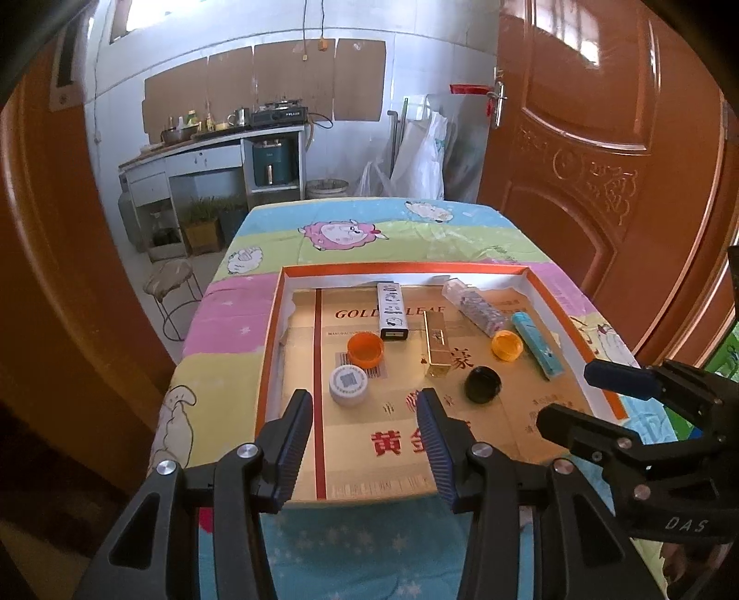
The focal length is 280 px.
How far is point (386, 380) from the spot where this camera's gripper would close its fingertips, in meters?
0.094

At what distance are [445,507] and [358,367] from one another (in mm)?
122

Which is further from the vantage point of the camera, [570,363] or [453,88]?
[453,88]

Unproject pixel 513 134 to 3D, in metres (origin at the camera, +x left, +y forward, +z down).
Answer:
(-0.488, 0.697, -0.631)

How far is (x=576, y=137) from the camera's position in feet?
1.504

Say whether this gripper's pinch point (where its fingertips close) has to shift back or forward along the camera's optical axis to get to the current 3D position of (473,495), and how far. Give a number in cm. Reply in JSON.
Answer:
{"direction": "back", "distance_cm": 6.8}

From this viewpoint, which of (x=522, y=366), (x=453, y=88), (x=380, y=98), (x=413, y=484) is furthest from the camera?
(x=380, y=98)

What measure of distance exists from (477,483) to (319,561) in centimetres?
12.9

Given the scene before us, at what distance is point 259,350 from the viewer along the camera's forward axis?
0.795 feet

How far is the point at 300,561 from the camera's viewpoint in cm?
12.3

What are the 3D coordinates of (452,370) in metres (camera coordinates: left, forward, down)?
(-0.073, 0.232, 0.040)

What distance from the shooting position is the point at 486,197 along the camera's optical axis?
94.9 cm

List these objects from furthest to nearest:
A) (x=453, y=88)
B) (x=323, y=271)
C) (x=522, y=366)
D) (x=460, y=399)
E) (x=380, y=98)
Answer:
(x=380, y=98), (x=453, y=88), (x=323, y=271), (x=522, y=366), (x=460, y=399)

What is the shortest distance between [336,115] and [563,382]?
2027mm

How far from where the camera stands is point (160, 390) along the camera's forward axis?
0.632 ft

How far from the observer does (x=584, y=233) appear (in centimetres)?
53.3

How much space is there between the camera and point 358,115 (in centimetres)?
157.5

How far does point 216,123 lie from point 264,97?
384 millimetres

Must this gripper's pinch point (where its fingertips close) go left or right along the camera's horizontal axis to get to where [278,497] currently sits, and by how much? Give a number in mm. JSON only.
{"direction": "left", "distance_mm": 24}

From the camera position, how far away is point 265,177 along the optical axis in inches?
56.71

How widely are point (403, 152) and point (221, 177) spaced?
117.3 cm

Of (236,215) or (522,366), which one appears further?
(236,215)

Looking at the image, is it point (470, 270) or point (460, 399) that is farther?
point (470, 270)

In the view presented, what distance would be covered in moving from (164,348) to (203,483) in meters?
0.212

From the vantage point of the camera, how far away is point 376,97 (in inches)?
59.13

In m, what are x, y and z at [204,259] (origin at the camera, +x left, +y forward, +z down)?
(1.021, 1.546, -0.398)

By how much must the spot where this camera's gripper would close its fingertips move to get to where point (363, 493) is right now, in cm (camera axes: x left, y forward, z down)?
(0.2, 2.8, 7.5)
